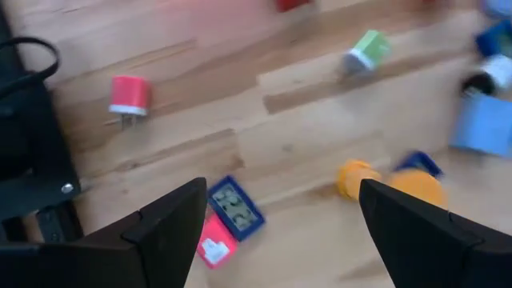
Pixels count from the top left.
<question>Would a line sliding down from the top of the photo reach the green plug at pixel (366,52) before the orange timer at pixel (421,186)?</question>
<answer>Yes.</answer>
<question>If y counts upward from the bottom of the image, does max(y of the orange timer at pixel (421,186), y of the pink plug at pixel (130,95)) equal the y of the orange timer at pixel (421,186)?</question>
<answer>No.</answer>
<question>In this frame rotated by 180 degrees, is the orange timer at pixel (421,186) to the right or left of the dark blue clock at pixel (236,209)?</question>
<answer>Left.</answer>
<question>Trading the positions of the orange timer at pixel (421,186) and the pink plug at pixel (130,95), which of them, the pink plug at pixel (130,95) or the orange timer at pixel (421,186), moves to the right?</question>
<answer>The pink plug.</answer>
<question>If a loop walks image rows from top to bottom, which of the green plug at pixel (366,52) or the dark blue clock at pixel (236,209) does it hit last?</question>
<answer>The dark blue clock.</answer>
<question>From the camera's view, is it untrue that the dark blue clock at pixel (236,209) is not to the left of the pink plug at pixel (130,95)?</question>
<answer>No.</answer>
